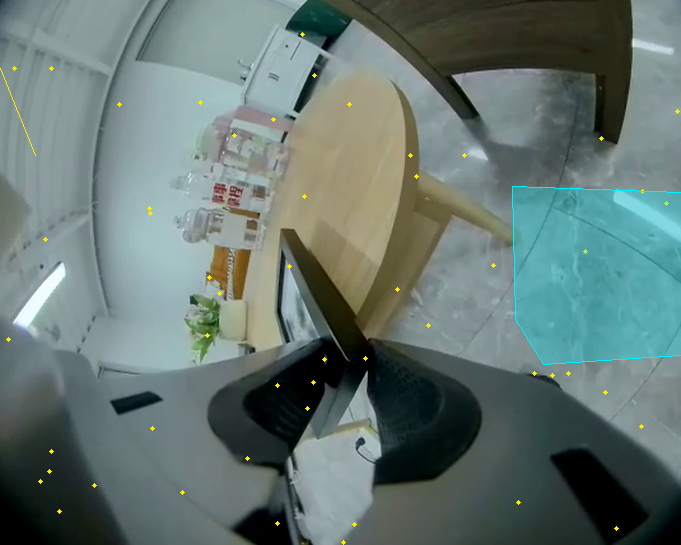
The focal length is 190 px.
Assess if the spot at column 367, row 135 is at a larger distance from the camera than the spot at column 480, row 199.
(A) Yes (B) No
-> B
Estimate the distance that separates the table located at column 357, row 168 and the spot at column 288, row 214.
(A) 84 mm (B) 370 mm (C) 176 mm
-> C
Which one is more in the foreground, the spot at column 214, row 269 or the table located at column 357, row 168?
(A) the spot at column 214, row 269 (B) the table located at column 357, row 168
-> B
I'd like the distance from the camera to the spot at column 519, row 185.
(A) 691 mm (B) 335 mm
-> B
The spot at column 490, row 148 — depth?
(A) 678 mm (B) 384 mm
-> B
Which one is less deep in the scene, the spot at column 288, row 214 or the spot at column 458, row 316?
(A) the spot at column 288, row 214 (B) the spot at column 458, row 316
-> A
